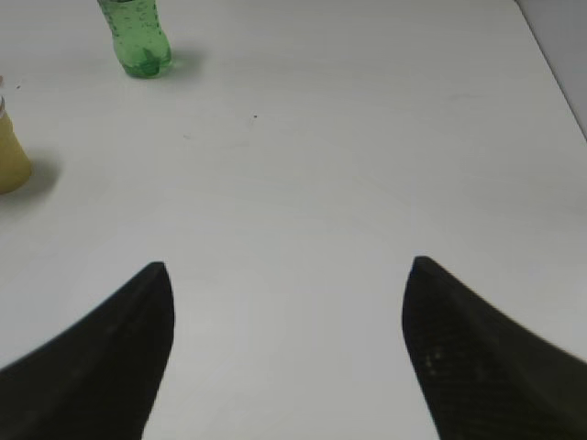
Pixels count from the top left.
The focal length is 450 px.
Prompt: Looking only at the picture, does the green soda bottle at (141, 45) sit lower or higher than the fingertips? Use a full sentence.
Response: In the picture, the green soda bottle at (141, 45) appears higher than the fingertips.

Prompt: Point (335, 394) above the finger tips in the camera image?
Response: No.

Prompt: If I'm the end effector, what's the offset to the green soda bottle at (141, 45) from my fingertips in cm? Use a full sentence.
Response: Along the gripper's own axes, the green soda bottle at (141, 45) is offset from the fingertips by 15.0 centimetres left, 2.7 centimetres up and 41.1 centimetres forward.

